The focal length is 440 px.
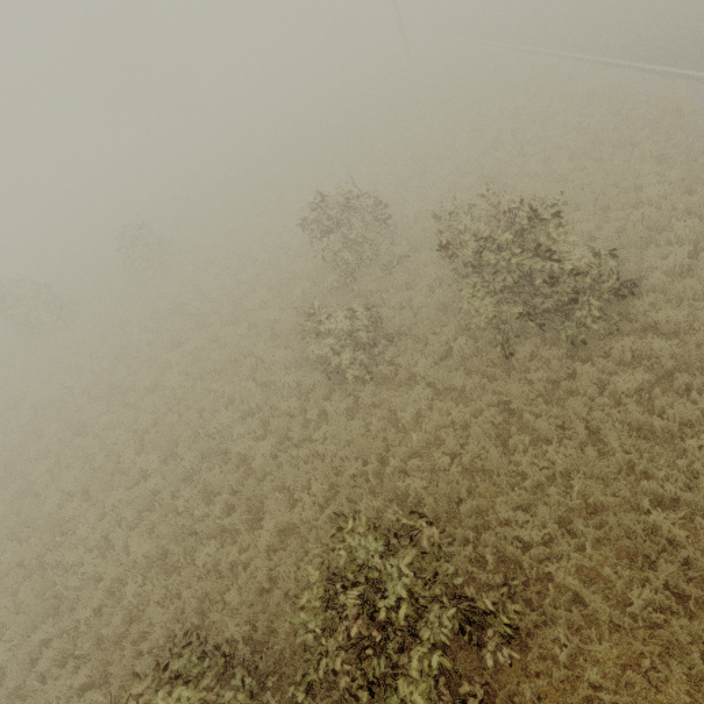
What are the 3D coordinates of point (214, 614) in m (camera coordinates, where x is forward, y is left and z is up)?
(8.34, 2.61, -4.94)

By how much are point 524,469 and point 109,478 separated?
1086 centimetres

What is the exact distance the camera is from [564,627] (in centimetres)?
647

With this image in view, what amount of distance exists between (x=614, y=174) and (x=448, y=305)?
6.65 m

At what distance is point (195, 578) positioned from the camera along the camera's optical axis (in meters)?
9.18

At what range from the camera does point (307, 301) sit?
51.4ft

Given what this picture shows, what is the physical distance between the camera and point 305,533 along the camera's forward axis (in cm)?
900

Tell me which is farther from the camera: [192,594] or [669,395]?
[192,594]

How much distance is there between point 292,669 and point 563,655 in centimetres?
416

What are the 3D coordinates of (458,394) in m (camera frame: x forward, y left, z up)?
(10.31, -2.45, -0.96)

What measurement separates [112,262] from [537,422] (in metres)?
26.6

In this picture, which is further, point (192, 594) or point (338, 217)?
point (338, 217)

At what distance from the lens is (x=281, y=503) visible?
33.0 feet

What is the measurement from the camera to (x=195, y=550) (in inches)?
394

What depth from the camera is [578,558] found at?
7.20m

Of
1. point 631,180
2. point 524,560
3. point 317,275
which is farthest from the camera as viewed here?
point 317,275

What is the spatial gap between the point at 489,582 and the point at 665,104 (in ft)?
54.8

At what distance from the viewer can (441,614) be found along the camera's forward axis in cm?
536

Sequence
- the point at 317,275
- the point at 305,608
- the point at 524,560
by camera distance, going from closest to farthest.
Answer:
1. the point at 305,608
2. the point at 524,560
3. the point at 317,275

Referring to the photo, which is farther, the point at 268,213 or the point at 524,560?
the point at 268,213
